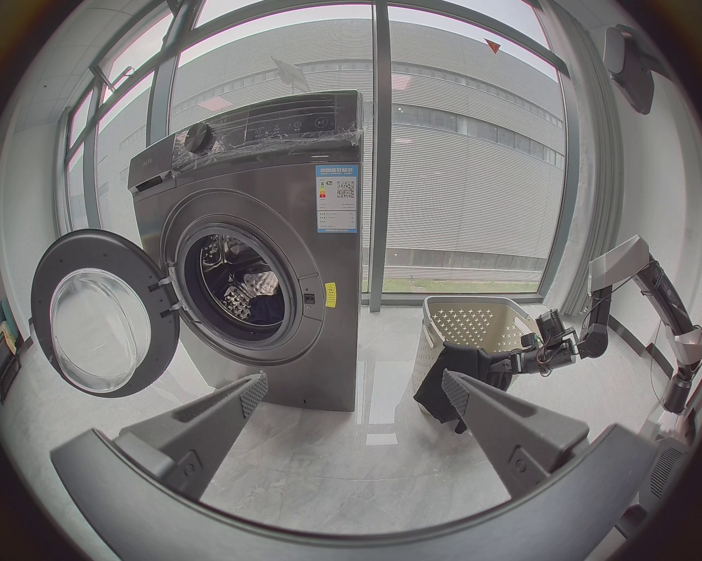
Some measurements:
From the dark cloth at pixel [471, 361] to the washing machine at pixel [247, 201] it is 0.580 m.
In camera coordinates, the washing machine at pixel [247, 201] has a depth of 0.298 m.
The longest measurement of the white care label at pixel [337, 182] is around 0.108 m.
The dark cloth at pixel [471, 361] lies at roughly 0.380 m from the camera.
